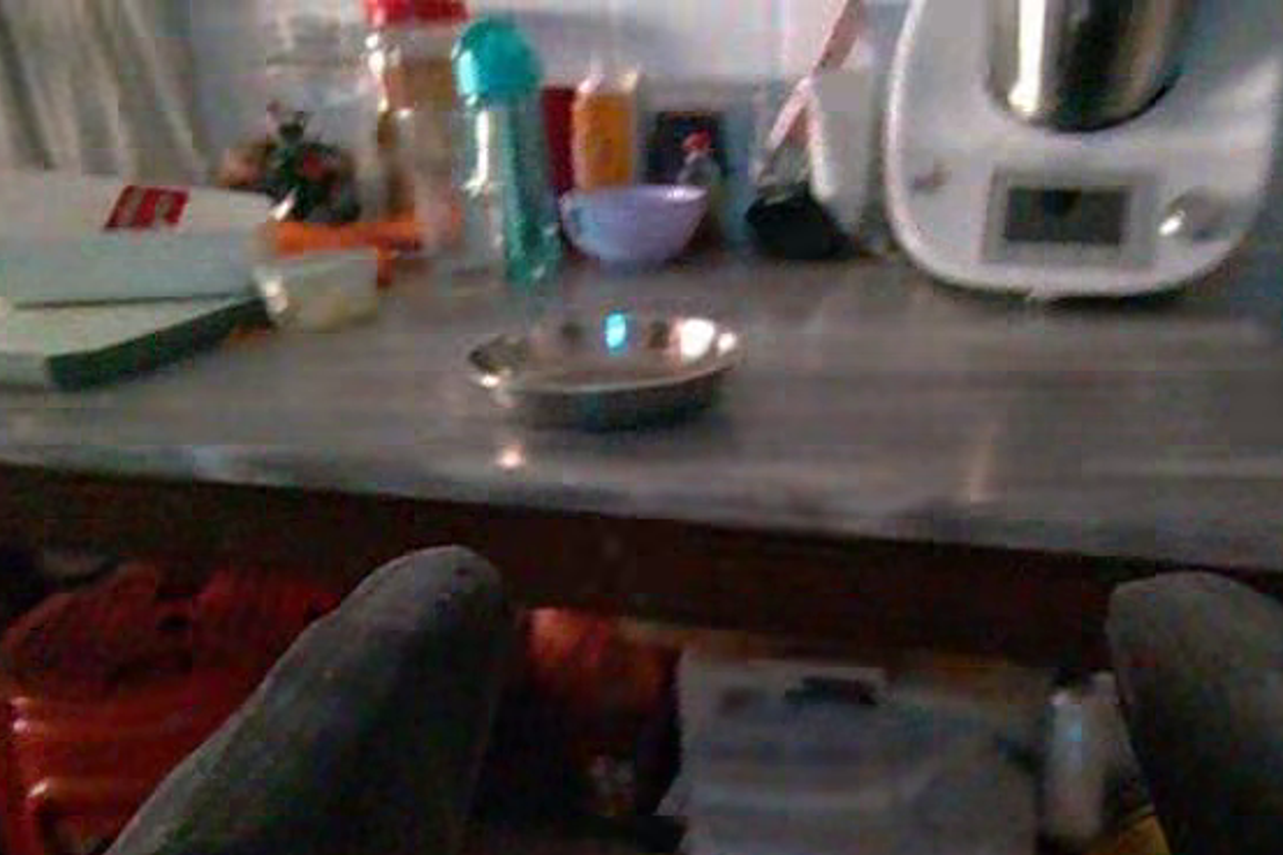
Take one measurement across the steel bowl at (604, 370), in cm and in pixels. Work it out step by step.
Physical span ≈ 13.5 cm
Edges: (477, 380), (735, 361)
Span in the image = sqrt((735 - 477)^2 + (380 - 361)^2) = 259 px
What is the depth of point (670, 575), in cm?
45.6
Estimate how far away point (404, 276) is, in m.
0.863
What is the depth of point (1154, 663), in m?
0.090
